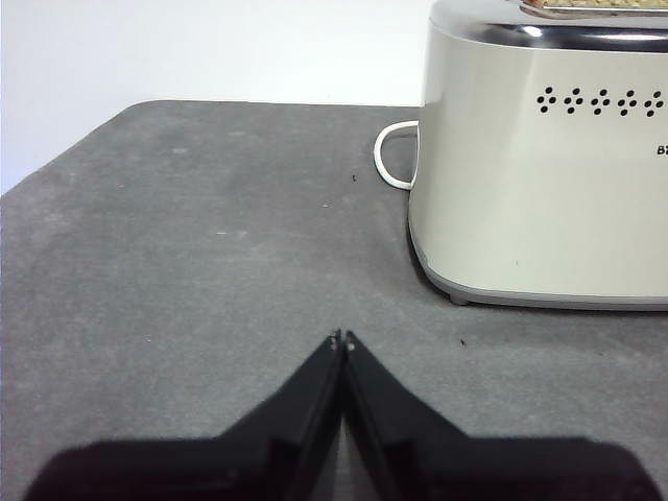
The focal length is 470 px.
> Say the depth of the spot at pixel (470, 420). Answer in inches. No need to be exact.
10
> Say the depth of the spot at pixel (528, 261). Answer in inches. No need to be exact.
11
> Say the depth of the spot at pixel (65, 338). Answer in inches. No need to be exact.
11
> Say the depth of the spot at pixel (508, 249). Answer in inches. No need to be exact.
11
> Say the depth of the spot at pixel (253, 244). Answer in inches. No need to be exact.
15
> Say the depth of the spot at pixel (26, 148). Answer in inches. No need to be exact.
29
